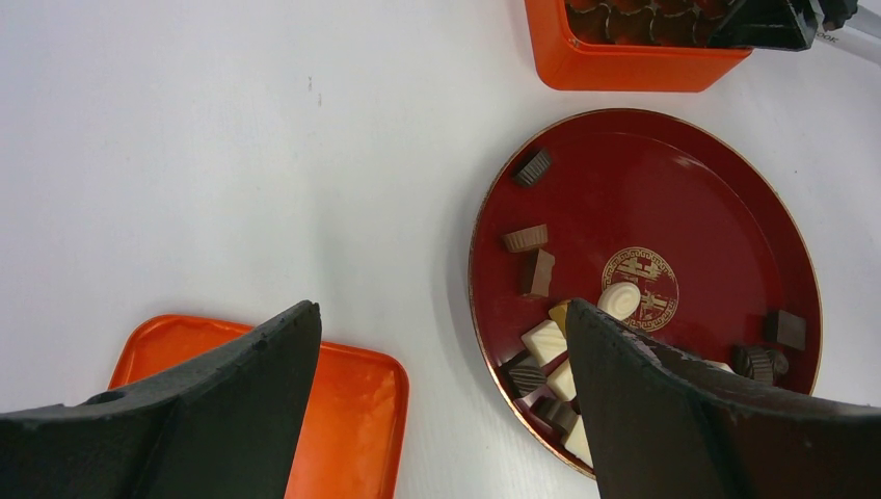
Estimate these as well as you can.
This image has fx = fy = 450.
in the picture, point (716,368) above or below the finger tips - Below.
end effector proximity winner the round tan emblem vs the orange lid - The orange lid.
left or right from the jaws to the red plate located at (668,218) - Right.
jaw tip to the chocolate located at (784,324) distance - 36 centimetres.
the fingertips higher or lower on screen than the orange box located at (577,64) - Lower.
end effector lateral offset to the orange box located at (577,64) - Right by 11 centimetres.
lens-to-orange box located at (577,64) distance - 37 centimetres.
